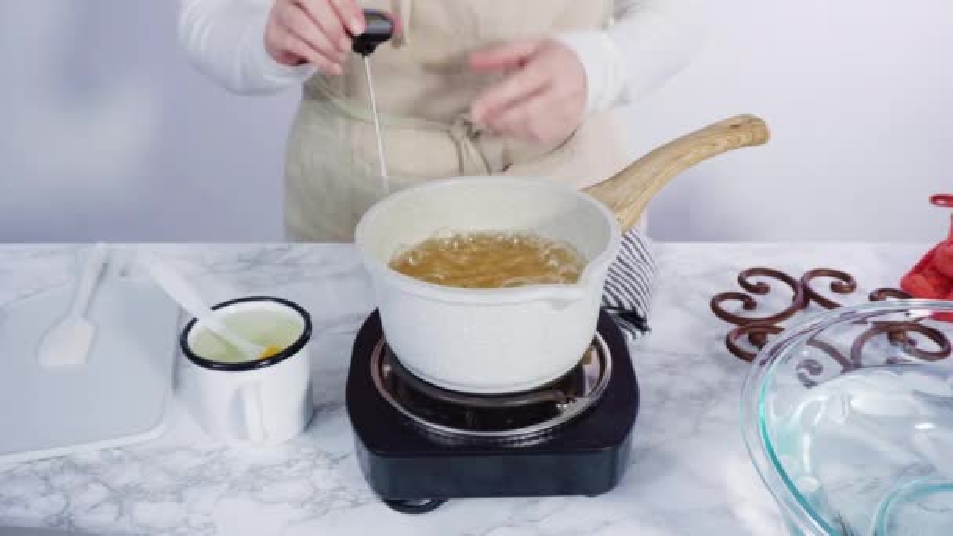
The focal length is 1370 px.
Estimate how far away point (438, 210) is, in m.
0.962
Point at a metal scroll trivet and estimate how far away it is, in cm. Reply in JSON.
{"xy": [800, 303], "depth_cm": 105.7}
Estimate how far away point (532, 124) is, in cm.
103.7
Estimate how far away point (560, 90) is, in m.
1.041
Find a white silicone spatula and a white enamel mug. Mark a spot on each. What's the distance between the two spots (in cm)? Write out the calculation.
White silicone spatula: pixel (199, 307), depth ≈ 95.1 cm
White enamel mug: pixel (246, 381), depth ≈ 90.0 cm
Gap across the image ≈ 6.2 cm
Depth gap = 95.1 − 90.0 = 5.1 cm
Total distance = √(gap across the image² + depth gap²) = √(6.2² + 5.1²) = 8.0 cm
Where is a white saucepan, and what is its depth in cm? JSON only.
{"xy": [516, 314], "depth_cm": 83.1}
